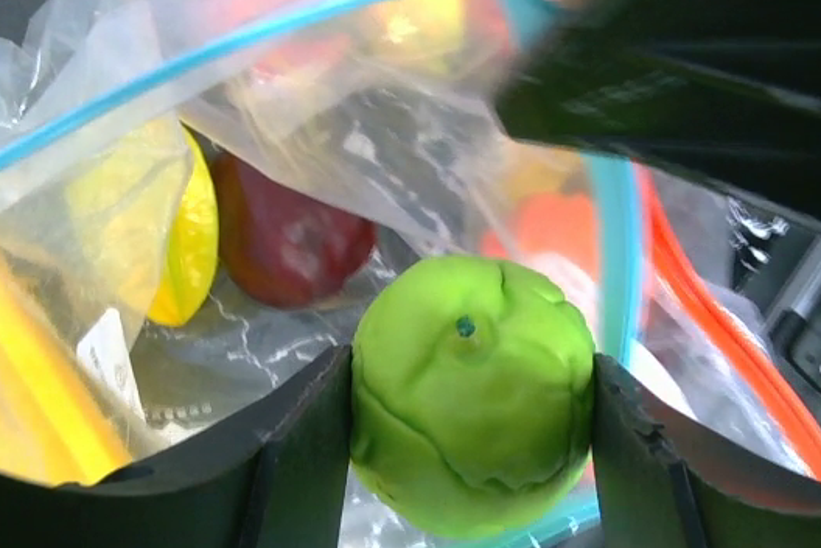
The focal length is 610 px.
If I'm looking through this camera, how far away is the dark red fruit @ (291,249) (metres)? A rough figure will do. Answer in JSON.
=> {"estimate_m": 0.28}
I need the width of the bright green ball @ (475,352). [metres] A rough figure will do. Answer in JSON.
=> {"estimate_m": 0.05}
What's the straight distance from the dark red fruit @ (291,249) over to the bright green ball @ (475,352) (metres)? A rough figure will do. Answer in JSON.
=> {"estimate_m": 0.19}
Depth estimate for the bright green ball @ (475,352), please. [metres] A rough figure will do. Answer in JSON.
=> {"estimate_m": 0.11}
